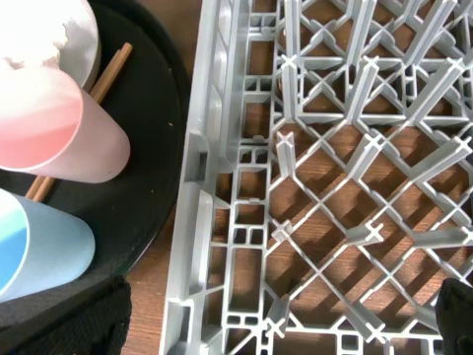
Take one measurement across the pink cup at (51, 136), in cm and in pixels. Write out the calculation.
Actual span ≈ 7.5 cm
Opposite edges: (45, 175), (62, 72)
Span in pixels = √((62 - 45)² + (175 - 72)²) = 104 px
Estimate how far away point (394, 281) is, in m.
0.26
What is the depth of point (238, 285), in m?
0.27
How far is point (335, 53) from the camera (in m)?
0.31
